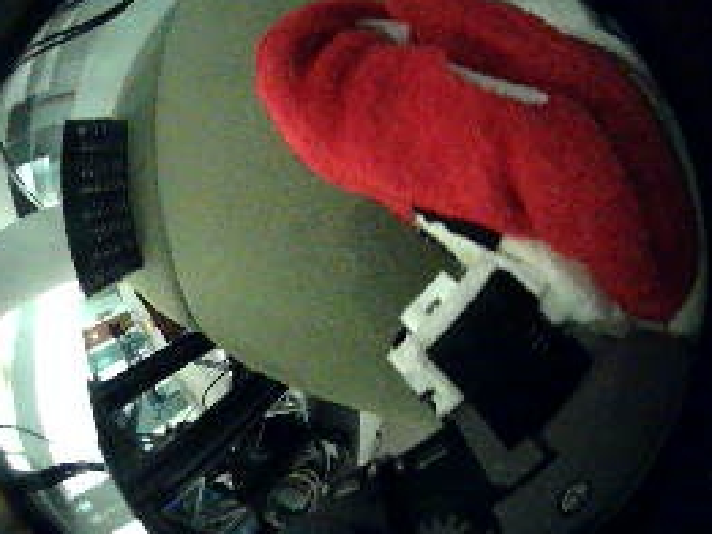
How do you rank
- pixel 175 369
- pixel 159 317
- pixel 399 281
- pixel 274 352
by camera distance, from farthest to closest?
pixel 159 317 > pixel 175 369 > pixel 274 352 > pixel 399 281

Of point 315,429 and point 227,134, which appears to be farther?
point 315,429

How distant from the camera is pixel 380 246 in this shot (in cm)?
10.6

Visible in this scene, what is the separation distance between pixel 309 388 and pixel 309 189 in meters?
0.182

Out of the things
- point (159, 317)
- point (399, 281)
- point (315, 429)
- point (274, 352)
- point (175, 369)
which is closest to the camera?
point (399, 281)

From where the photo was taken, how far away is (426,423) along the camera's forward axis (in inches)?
5.49

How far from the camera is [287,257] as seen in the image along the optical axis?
13.2 cm

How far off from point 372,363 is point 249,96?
20.8 cm

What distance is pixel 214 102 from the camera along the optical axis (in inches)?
4.43

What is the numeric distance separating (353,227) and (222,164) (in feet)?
0.396

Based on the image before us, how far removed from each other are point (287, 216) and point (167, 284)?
31.7 cm

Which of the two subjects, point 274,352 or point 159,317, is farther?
point 159,317

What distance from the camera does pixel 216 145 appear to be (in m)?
0.125

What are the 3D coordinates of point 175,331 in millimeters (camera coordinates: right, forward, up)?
(-1159, 982, -428)

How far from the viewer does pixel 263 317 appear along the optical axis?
6.57 inches

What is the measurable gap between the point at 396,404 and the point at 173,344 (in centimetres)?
48.7

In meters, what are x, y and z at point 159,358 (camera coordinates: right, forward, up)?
(-0.410, 0.286, -0.199)

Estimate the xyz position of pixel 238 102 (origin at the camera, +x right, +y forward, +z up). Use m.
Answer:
(-0.081, 0.106, 0.121)

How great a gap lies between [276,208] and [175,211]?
0.173 metres

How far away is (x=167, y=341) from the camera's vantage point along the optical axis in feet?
3.049

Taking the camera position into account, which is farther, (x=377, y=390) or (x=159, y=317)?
(x=159, y=317)

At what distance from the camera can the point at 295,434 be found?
1.369 ft

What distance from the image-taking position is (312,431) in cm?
39.7
